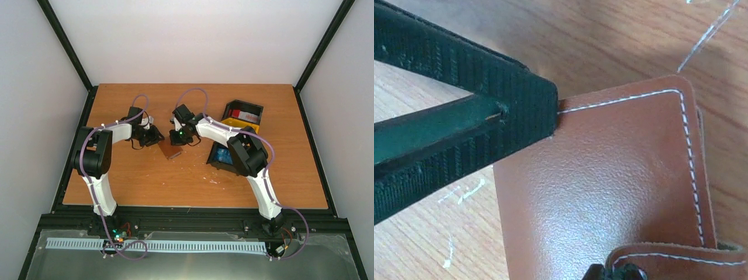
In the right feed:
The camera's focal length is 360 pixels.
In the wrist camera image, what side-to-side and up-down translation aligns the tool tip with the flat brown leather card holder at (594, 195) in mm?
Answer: left by 7 / up by 15
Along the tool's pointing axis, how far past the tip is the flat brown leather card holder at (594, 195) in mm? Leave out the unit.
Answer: 17
